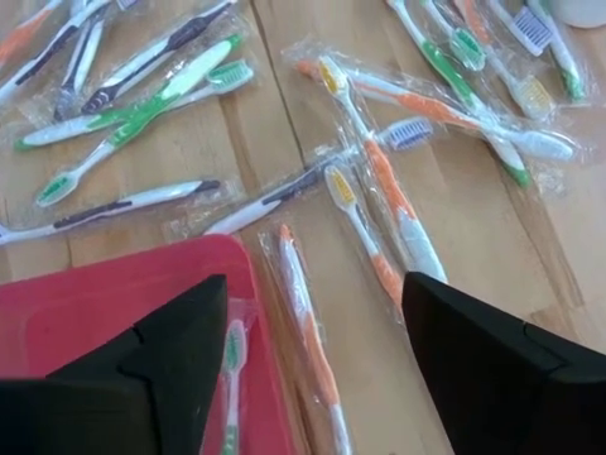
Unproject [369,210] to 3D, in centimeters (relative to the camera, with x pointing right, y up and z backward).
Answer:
(4.3, 1.1, -26.9)

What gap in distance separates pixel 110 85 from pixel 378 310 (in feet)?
0.80

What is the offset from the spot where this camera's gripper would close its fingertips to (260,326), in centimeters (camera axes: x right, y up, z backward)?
(-3.3, -4.6, -15.4)

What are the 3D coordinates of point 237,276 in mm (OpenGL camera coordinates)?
(-43, -32, -270)

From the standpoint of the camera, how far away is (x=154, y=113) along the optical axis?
28.6 cm

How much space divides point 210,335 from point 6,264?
0.890ft

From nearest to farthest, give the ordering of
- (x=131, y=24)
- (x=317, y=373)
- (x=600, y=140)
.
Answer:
1. (x=317, y=373)
2. (x=600, y=140)
3. (x=131, y=24)

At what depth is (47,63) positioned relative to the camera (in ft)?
0.97

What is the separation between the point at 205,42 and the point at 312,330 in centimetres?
22.0

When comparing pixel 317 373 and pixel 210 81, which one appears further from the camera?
pixel 210 81

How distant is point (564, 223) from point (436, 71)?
0.13 metres

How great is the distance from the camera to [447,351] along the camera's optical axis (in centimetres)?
8.6

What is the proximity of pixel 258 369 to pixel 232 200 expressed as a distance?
113 millimetres

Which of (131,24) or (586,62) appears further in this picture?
(131,24)

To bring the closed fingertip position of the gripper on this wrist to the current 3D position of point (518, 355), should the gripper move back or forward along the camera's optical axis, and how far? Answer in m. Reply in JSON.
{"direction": "back", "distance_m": 0.044}

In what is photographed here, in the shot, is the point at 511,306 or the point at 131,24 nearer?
the point at 511,306

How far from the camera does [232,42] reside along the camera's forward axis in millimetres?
288

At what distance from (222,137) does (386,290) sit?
153 mm

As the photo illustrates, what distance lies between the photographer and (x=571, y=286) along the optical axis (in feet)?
0.87

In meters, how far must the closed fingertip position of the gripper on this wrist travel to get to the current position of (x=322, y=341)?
0.17

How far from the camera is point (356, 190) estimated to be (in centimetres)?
27.0

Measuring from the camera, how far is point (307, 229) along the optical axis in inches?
10.90

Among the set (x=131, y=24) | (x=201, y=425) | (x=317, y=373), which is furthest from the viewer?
(x=131, y=24)

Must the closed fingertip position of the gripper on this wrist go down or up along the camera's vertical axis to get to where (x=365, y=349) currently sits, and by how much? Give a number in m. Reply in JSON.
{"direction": "down", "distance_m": 0.060}

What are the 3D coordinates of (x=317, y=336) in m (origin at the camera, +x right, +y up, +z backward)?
(0.009, -0.069, -0.261)

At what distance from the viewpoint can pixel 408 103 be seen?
0.899ft

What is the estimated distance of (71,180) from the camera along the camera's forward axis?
0.28 metres
